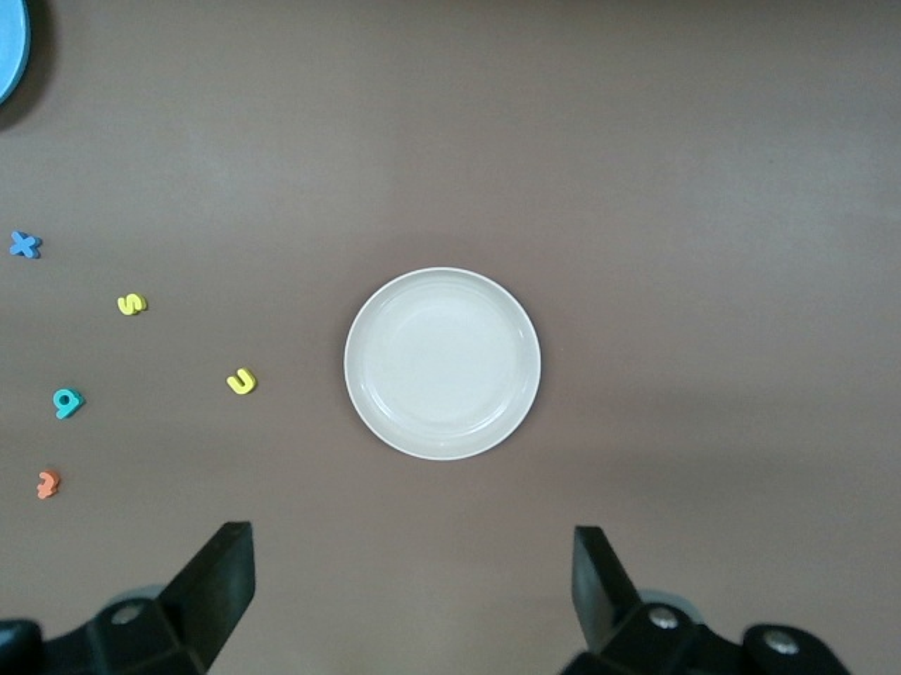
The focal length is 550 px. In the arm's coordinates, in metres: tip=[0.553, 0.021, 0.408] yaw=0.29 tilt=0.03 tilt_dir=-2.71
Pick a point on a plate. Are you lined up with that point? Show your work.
Plate: pixel (442, 355)
Going straight down, the gripper lands at: (451, 350)
Gap right in the picture ≈ -0.009 m
Gap up in the picture ≈ -0.005 m
Picture right, in the arm's axes = (cos(yaw), sin(yaw)) = (cos(0.29), sin(0.29)) = (0.958, 0.286)
Picture up, in the arm's axes = (-sin(yaw), cos(yaw)) = (-0.286, 0.958)
Move = gap right · picture right + gap up · picture up = -0.009 · (0.958, 0.286) + (-0.005) · (-0.286, 0.958) = (-0.007, -0.007) m
New position = tip + move = (0.553, 0.021) + (-0.007, -0.007) = (0.546, 0.014) m
Length of the move = √((-0.007)² + (-0.007)²) = 0.010 m
Lined up (within 0.02 m)? 0.010 < 0.02, so yes
